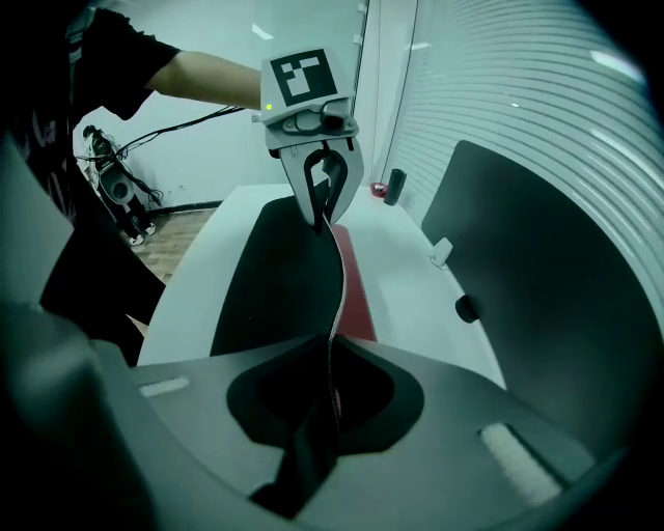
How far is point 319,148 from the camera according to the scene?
15.5 centimetres

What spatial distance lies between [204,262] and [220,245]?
0.175 ft

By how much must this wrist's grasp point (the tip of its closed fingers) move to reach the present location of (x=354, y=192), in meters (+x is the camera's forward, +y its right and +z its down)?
(0.071, 0.034, -0.136)

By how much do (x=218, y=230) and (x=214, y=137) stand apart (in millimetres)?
1806

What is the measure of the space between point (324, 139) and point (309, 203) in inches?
3.00

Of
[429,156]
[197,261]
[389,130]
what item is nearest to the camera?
[197,261]

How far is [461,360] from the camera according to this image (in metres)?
0.179

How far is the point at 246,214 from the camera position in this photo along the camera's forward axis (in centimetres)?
38.4

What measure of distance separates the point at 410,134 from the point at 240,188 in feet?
2.062

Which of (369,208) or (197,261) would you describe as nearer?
(197,261)

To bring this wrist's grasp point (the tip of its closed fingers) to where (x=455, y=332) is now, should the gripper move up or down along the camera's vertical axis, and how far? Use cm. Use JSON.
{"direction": "down", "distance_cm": 6.8}

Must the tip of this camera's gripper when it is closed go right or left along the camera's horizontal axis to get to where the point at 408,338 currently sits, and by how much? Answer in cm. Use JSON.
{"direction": "right", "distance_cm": 12.0}

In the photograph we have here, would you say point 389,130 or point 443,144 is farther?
point 389,130

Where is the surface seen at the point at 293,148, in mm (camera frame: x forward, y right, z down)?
(149, -43, -125)

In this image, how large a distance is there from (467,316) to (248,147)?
2.054 metres

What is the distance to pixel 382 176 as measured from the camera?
623 mm

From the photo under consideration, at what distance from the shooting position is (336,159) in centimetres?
17.1

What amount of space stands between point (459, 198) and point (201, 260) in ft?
1.724

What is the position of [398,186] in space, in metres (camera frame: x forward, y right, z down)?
(0.439, 0.207, -0.234)

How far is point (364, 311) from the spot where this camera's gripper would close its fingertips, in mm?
134

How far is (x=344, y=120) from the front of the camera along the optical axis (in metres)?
0.131

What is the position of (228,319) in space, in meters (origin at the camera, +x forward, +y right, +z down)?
(0.187, -0.143, 0.081)

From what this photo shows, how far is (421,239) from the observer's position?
0.382 m

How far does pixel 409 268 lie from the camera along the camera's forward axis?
0.305 m

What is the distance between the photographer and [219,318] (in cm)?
18.9

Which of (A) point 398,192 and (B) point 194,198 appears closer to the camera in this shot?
(A) point 398,192

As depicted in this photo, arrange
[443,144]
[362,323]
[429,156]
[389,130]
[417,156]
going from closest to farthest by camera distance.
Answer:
[362,323], [443,144], [429,156], [417,156], [389,130]
